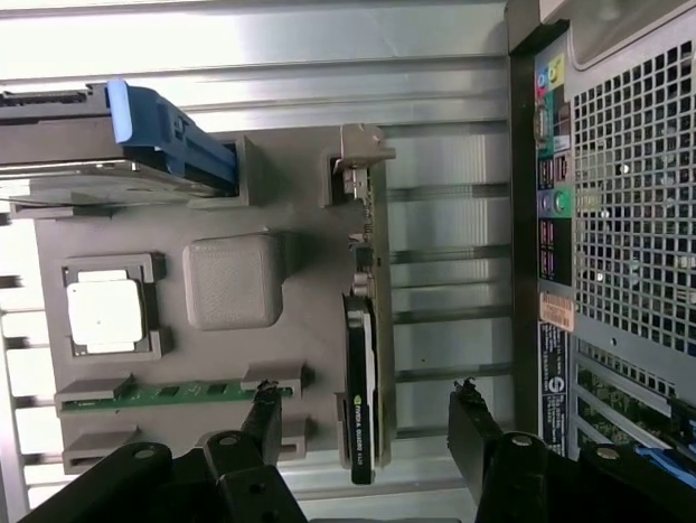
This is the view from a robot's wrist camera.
The estimated distance from the gpu @ (361, 372) to the grey holder tray @ (313, 327) is 8 cm.
The distance of the spot at (54, 506) from the spot at (353, 37) is about 27 cm.
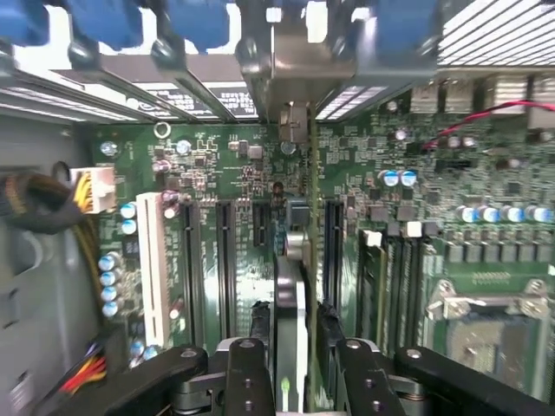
The estimated distance from the motherboard @ (226, 182) to the spot at (315, 102) is 9 cm.
The distance of the spot at (61, 355) from the spot at (116, 135) is about 12 cm.
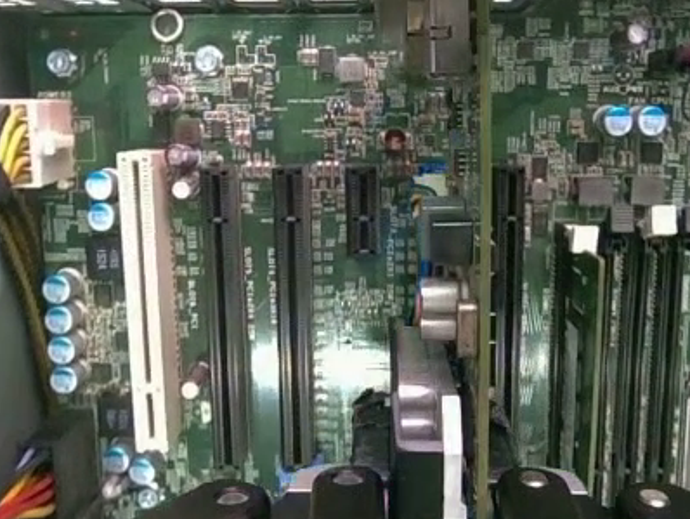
The estimated distance from the spot at (54, 78) to the gpu @ (475, 311) is 14 cm.
The distance of the spot at (59, 157) from the spot at (498, 391) is about 14 cm.
